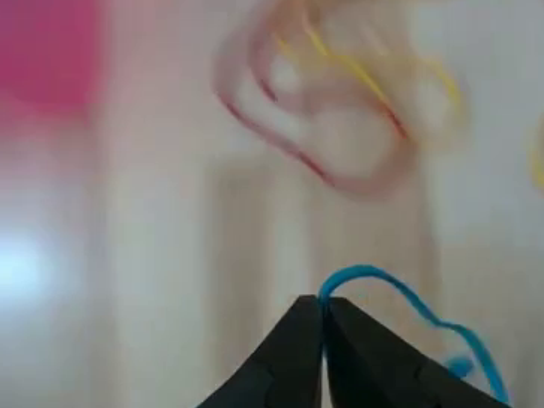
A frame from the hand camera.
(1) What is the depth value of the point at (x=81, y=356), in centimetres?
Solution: About 21 cm from the camera.
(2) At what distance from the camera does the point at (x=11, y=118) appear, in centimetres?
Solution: Roughly 24 cm from the viewpoint.
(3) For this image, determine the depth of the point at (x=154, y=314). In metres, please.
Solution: The point at (x=154, y=314) sits about 0.20 m away.
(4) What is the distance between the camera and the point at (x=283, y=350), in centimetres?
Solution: The depth is 8 cm.
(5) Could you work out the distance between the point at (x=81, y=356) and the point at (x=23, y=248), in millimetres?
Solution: roughly 61 mm
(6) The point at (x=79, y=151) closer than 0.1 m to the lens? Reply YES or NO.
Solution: NO.
